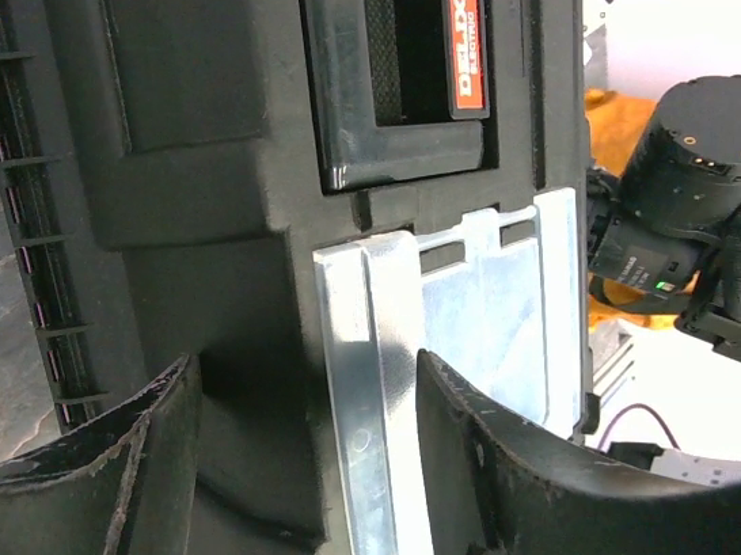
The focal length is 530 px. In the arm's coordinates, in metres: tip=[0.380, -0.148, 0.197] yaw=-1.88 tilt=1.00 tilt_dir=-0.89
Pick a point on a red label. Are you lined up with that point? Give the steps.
Red label: pixel (464, 10)
Spot straight below the gripper: (313, 366)
Gap right in the picture: about 0.044 m
Gap up in the picture: about 0.103 m
Picture right, in the arm's axes = (cos(yaw), sin(yaw)) = (cos(-1.88), sin(-1.88)) = (-0.304, -0.953)
Picture up, in the arm's axes = (-sin(yaw), cos(yaw)) = (0.953, -0.304)
Move = gap right * picture right + gap up * picture up = 0.044 * (-0.304, -0.953) + 0.103 * (0.953, -0.304) = (0.085, -0.073) m
Target = tip + move = (0.380, -0.148) + (0.085, -0.073) = (0.465, -0.221) m
Length of the move = sqrt(0.085^2 + (-0.073)^2) = 0.112 m
Lined up (within 0.02 m)? 0.112 >= 0.02, so no
